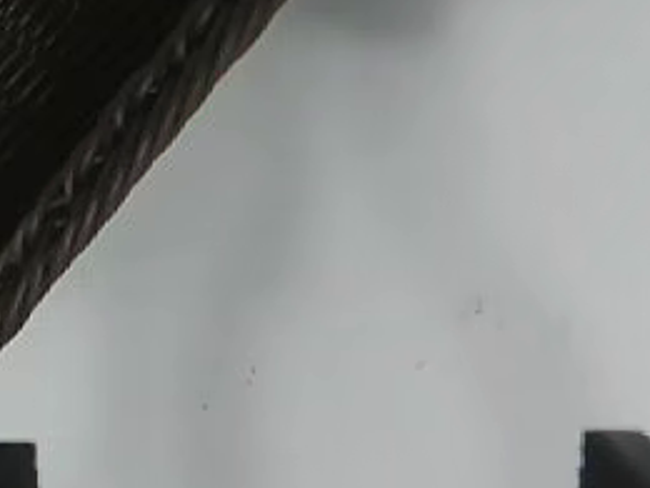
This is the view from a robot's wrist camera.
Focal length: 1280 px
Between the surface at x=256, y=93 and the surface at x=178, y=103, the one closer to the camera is the surface at x=178, y=103.
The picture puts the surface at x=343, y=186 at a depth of 36.7 cm.
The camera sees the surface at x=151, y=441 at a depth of 39.2 cm.
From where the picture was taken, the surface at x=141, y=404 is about 39.2 cm away.
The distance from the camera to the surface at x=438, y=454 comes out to 36.4 cm.
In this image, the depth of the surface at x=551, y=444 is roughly 35.4 cm.
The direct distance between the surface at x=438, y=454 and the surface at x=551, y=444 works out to 3.2 cm.
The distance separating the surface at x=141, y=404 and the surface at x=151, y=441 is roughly 1.2 cm.
